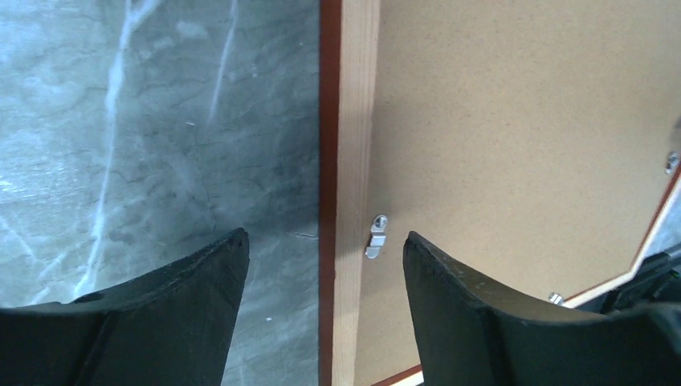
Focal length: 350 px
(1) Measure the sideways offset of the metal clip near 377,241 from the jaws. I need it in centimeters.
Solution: Right 2.5 cm
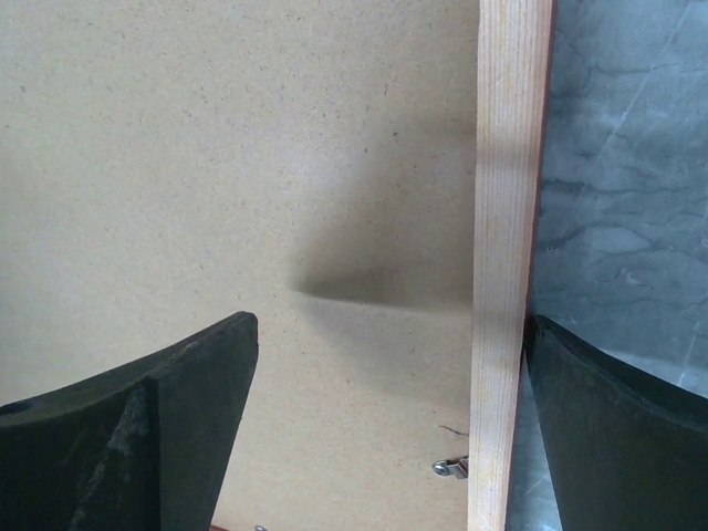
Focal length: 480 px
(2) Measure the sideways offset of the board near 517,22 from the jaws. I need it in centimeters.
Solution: Right 3.0 cm
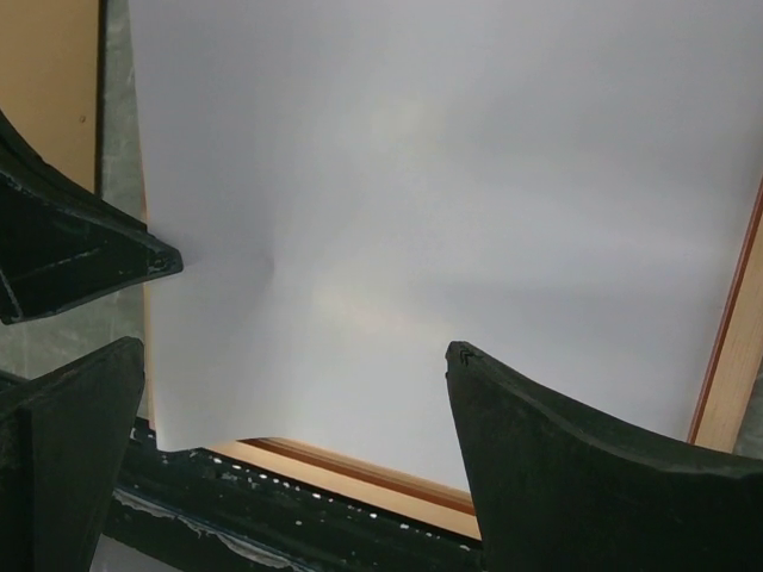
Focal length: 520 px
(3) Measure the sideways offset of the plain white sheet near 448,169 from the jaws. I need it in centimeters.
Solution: Right 7.7 cm
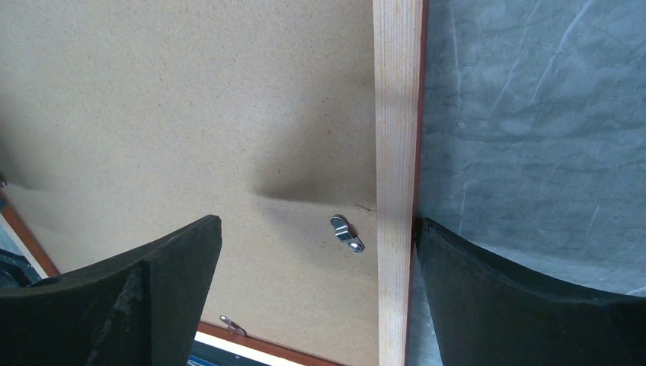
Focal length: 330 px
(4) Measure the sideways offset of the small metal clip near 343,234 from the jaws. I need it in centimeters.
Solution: Right 1.3 cm
